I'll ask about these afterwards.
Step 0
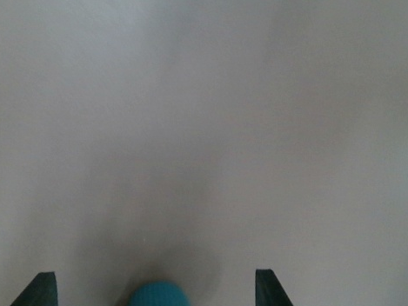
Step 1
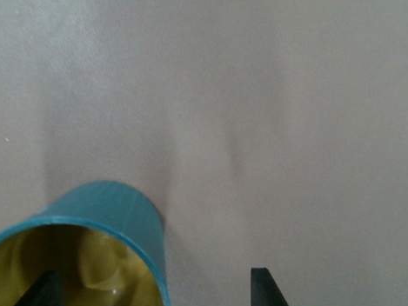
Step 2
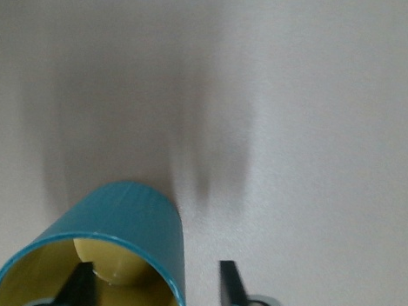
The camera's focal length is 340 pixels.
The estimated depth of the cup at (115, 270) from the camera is 21 centimetres.
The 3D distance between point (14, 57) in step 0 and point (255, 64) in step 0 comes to 24 centimetres.
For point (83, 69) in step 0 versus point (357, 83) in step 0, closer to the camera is point (83, 69) in step 0.
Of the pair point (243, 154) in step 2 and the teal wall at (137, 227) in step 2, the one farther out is point (243, 154) in step 2.
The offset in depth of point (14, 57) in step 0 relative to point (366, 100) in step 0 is -9 centimetres.
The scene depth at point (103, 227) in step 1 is 13 centimetres.
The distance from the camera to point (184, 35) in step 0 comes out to 34 centimetres.
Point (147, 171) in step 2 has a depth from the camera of 22 centimetres.
